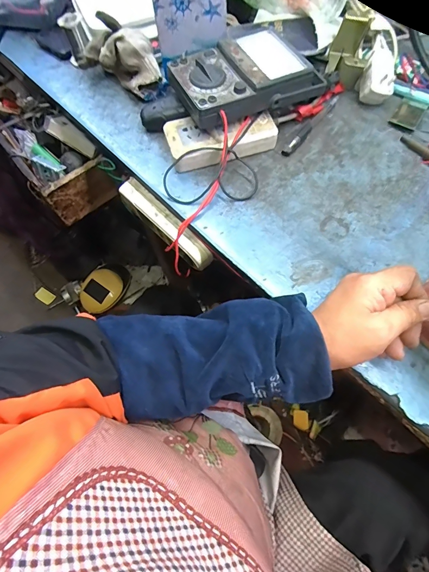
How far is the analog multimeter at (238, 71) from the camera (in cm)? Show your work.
Opposite edges: (177, 95), (305, 58)
Actual span ≈ 18.2 cm
Span in the image = √((305 - 177)² + (95 - 58)²) = 133 px
Focal length ≈ 330 px
Distance = focal length · actual span / span in the image = 330 · 18.2 / 133 = 45.2 cm
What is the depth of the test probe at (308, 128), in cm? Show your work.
Opposite edges: (336, 96), (281, 155)
Actual span ≈ 11.9 cm
Span in the image = √((336 - 281)² + (155 - 96)²) = 81 px
Distance = focal length · actual span / span in the image = 330 · 11.9 / 81 = 48.5 cm
